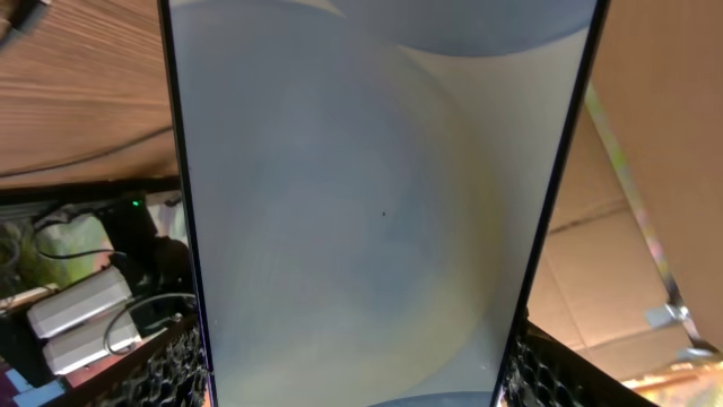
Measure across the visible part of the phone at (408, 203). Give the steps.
Real size ~ 7.6 cm
Edges: (184, 203), (552, 203)
Size in pixels = 552 - 184 = 368 px
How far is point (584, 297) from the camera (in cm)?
89.6
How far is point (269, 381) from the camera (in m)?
0.091
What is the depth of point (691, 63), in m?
0.479
